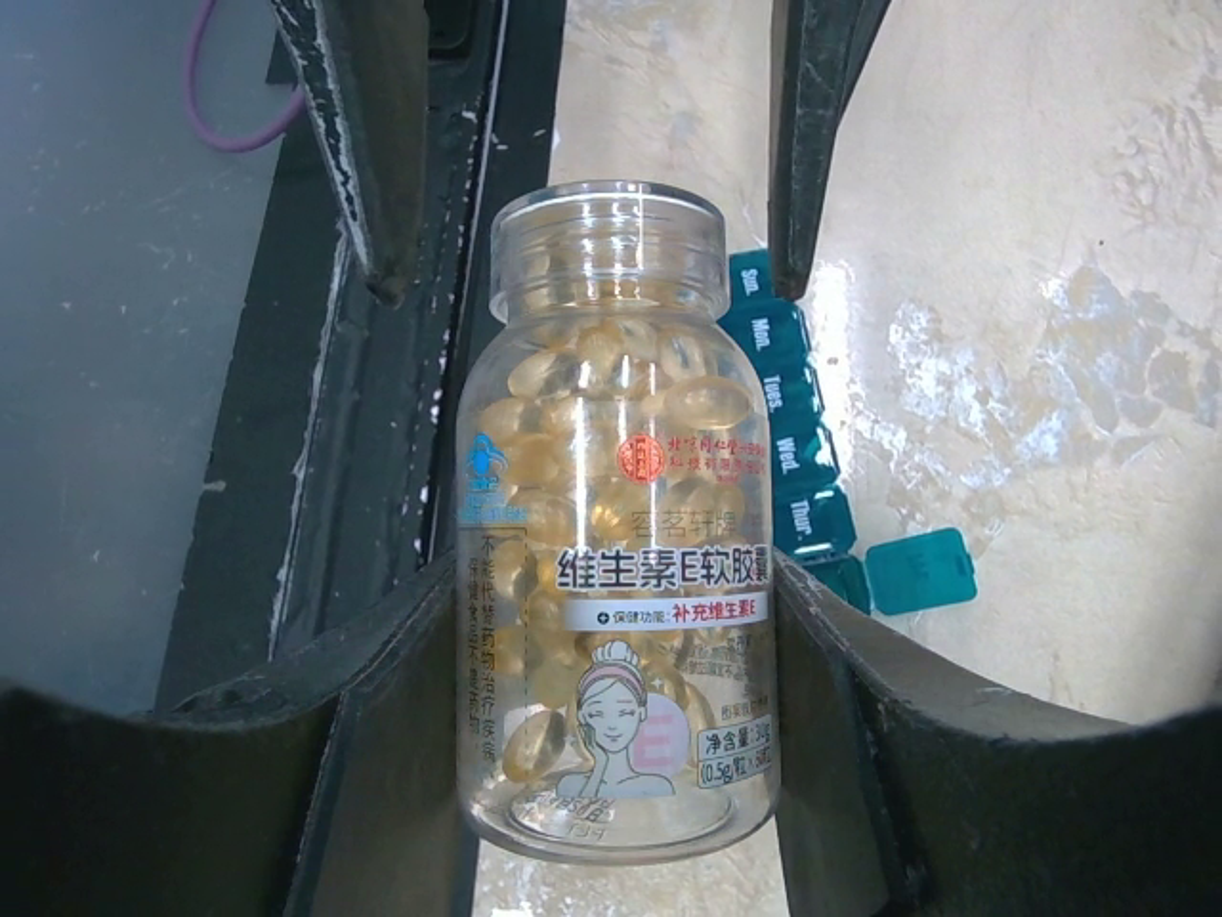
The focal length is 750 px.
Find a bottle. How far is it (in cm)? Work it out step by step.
Pixel: (611, 478)
Edges: (605, 182), (621, 862)
Size in pixels = sqrt((621 - 605)^2 + (862 - 182)^2) = 680 px
True size: about 9.4 cm
Distance = focal length * true size / size in pixels = 750 * 9.4 / 680 = 10.4 cm
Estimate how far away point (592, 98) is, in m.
0.407
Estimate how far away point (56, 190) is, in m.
0.414
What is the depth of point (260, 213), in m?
0.398
